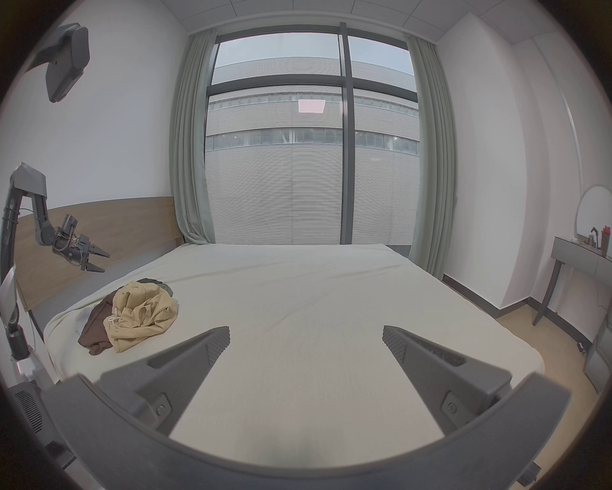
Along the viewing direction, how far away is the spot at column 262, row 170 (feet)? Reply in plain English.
It's about 4.7 feet away.
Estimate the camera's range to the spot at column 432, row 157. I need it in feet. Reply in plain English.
Its depth is about 3.9 feet.
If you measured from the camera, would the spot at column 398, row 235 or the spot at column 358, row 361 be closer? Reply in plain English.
Going with the spot at column 358, row 361.
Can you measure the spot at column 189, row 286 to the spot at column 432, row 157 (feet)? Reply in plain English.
approx 6.8 feet
